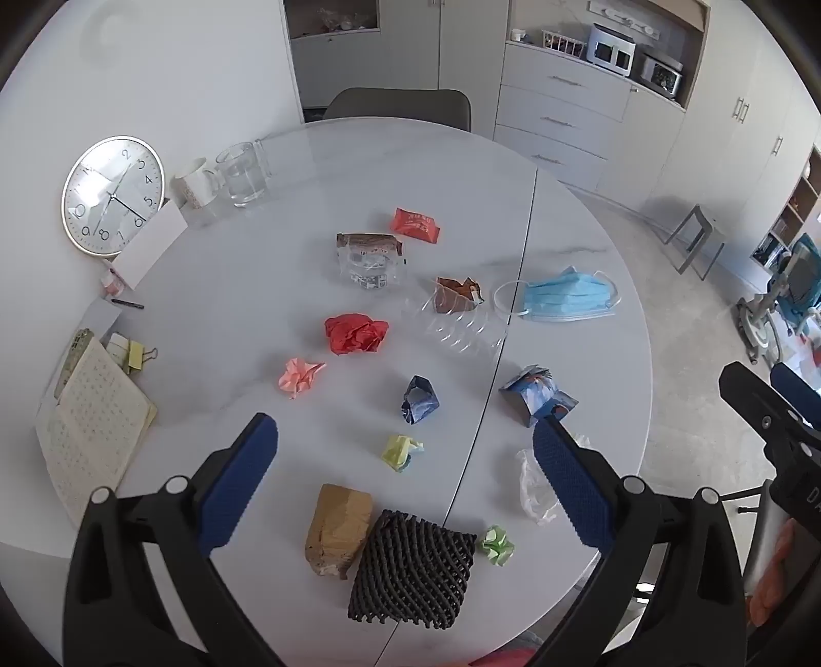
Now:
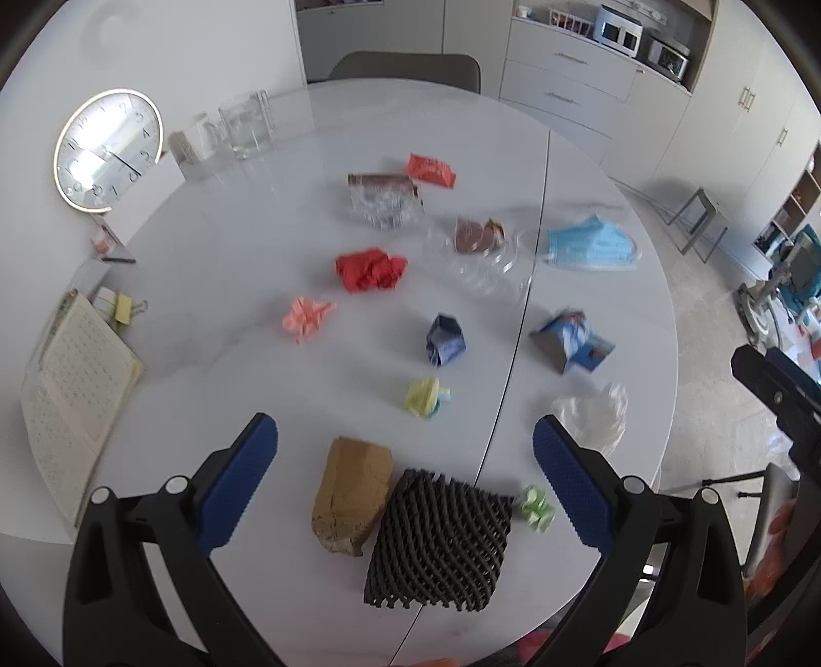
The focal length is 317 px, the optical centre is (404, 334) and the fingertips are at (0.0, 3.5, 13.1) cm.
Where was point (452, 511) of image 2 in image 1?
[421, 546]
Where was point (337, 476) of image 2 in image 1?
[325, 515]
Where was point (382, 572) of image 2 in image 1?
[362, 593]
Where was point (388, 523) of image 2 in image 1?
[368, 553]
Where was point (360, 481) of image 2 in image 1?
[344, 520]
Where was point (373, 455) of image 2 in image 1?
[355, 499]
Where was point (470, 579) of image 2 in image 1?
[436, 602]
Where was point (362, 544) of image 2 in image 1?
[347, 570]
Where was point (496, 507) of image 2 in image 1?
[460, 544]
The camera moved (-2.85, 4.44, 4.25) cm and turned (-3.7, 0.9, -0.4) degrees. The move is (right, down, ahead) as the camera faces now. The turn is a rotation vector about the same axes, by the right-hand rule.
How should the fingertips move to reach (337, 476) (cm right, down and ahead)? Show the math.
In image 1: (325, 515)
Lens distortion: too large to triangulate
Depth ≈ 23.4 cm
Right of the camera ≈ -5.4 cm
Down from the camera ≈ 11.4 cm
Offset = (right, down, depth) - fingertips = (-5.4, 11.4, 23.4) - (0.0, 3.5, 13.1) = (-5.4, 7.9, 10.3) cm
Would closing now pinch that exact spot? no
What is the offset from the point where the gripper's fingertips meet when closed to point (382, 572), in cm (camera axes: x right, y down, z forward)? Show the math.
In image 1: (362, 593)
Lens distortion: too large to triangulate
Depth ≈ 20.1 cm
Right of the camera ≈ -1.8 cm
Down from the camera ≈ 19.1 cm
Offset = (right, down, depth) - fingertips = (-1.8, 19.1, 20.1) - (0.0, 3.5, 13.1) = (-1.8, 15.6, 7.0) cm
Would closing now pinch that exact spot? no
